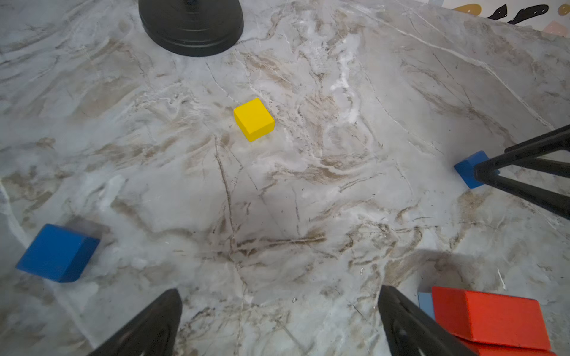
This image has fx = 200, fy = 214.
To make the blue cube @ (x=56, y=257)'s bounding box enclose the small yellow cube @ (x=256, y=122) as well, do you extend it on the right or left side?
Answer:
Right
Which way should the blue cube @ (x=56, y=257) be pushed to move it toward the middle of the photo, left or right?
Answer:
Right
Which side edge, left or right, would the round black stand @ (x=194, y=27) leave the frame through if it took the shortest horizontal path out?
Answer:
Left
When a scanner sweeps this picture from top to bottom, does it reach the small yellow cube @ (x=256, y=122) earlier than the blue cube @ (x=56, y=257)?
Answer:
Yes
